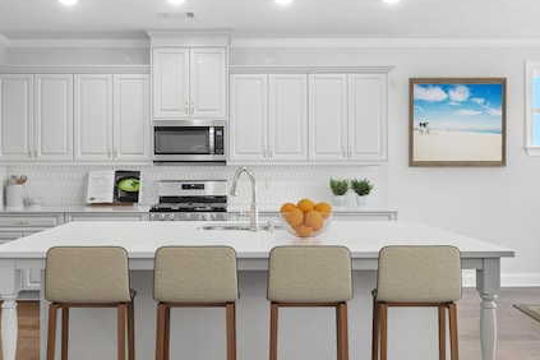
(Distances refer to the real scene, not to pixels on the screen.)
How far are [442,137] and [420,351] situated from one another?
11.6 ft

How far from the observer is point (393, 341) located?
3355mm

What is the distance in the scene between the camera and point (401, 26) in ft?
19.3

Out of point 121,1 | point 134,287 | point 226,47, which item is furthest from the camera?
point 226,47

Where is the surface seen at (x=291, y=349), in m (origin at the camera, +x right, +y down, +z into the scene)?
(0.12, 0.93, 3.35)

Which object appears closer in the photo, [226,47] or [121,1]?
[121,1]

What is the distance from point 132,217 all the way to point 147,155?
0.68 meters

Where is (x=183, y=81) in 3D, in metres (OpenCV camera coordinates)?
(-0.86, -0.98, 5.90)

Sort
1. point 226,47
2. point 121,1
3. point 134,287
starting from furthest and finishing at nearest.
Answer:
point 226,47 → point 121,1 → point 134,287

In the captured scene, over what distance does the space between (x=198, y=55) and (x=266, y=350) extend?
3.42m

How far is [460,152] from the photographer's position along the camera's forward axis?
255 inches

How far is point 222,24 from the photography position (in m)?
5.70

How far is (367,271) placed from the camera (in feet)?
10.8

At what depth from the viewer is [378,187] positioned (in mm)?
6451

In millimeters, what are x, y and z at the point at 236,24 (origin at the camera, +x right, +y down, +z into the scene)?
(-320, -1483, 5732)

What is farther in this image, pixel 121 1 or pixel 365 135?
pixel 365 135

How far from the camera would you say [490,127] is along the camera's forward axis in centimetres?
649

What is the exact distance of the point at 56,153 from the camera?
5982 mm

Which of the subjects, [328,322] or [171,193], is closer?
[328,322]

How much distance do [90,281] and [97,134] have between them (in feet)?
11.8

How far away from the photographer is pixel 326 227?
3326 millimetres

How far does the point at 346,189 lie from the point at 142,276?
335cm

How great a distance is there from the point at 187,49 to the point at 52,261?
3.65 m
